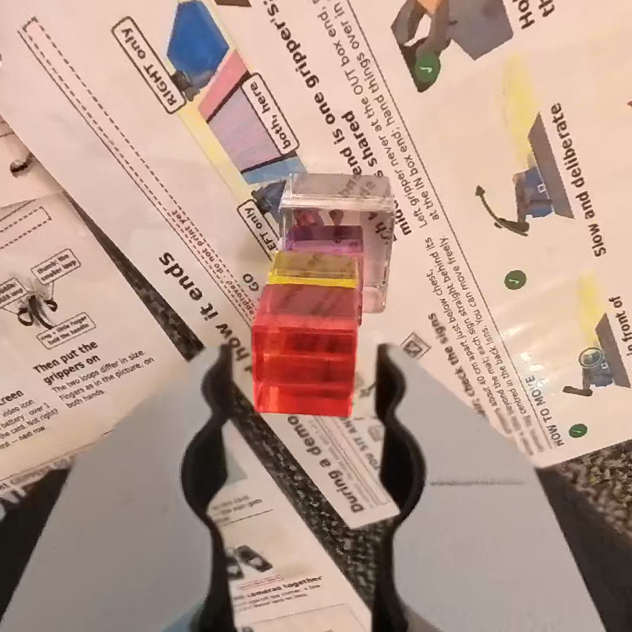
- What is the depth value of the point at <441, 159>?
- ~22.5 cm
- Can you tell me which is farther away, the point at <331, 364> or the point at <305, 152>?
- the point at <305, 152>
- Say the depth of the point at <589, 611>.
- ~6.7 cm
